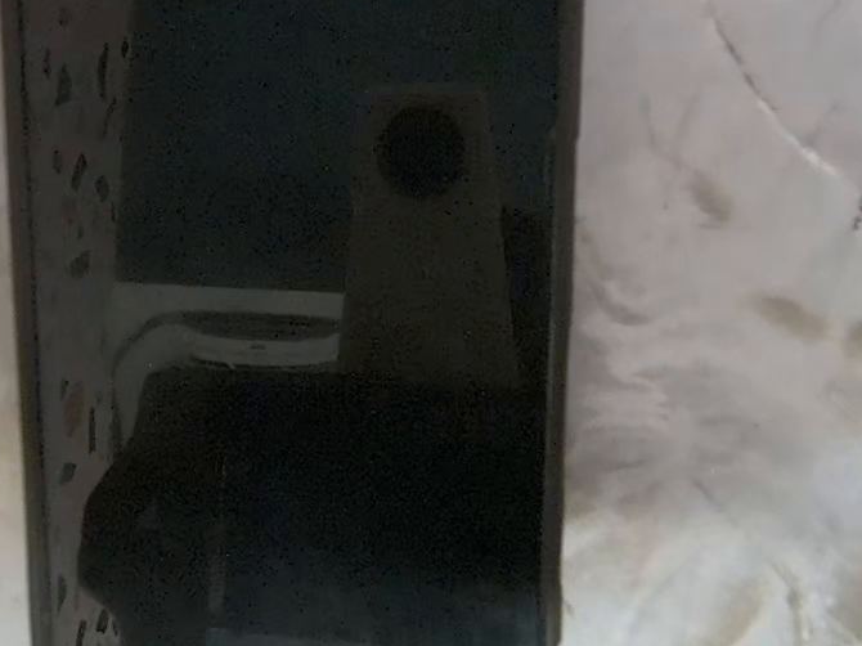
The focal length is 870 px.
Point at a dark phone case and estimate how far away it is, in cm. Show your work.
Pixel: (290, 146)
Opposite edges: (8, 157), (574, 157)
Size in the image = 574 − 8 = 566 px
Actual size ≈ 7.5 cm
Depth = focal length × actual size / size in the image = 870 × 7.5 / 566 = 11.5 cm
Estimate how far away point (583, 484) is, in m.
0.12
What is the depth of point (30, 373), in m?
0.12
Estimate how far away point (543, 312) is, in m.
0.12
